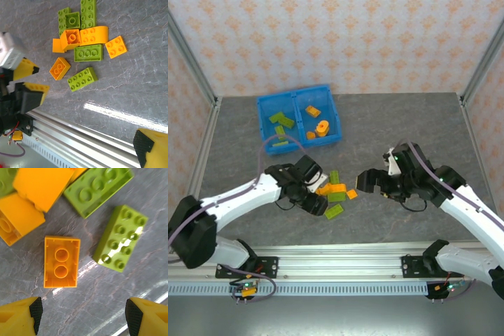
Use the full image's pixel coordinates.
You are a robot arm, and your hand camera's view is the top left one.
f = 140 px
Operator: What's the lone orange brick at pixel 60,68's width?
A. 3.7 cm
B. 2.1 cm
Robot: A
Operator: How long is the lone orange brick at pixel 60,68?
A. 10.2 cm
B. 5.3 cm
Robot: B
